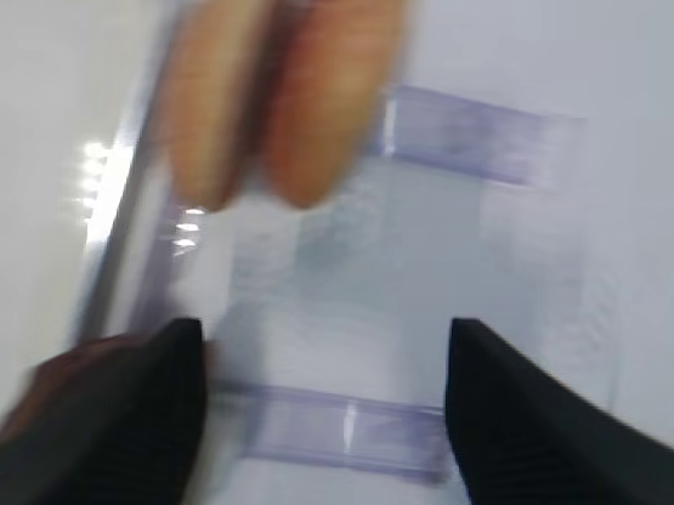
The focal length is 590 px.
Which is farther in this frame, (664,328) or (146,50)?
(664,328)

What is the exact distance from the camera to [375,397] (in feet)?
0.95

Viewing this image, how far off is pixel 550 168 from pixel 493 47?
6.2 centimetres

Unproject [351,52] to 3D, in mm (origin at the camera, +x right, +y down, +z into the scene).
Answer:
(5, -65, 191)

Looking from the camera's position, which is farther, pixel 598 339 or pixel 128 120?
pixel 598 339

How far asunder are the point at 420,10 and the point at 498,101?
0.177 feet

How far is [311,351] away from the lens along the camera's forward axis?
0.924 ft

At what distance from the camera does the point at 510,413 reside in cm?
8.5

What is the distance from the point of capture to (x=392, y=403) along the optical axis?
290mm

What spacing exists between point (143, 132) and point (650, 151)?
23.3 centimetres

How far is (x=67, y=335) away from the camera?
0.869ft

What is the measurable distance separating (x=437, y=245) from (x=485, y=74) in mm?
81

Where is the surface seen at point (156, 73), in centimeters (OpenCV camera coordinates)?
(-7.8, -7.7, 25.2)

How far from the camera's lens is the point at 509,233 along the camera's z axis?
28.2cm

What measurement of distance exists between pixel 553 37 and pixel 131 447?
0.26m

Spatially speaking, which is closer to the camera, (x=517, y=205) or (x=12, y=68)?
(x=12, y=68)

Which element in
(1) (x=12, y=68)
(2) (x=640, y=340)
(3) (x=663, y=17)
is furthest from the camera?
(2) (x=640, y=340)

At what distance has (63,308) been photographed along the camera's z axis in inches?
10.36

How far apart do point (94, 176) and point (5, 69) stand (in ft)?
0.18

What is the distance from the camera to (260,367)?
0.919 ft

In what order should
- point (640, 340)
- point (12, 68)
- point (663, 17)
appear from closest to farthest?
point (12, 68), point (663, 17), point (640, 340)

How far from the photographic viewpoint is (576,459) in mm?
71

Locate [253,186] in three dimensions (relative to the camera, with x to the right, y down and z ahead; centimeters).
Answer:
(-3.8, -3.0, 26.7)
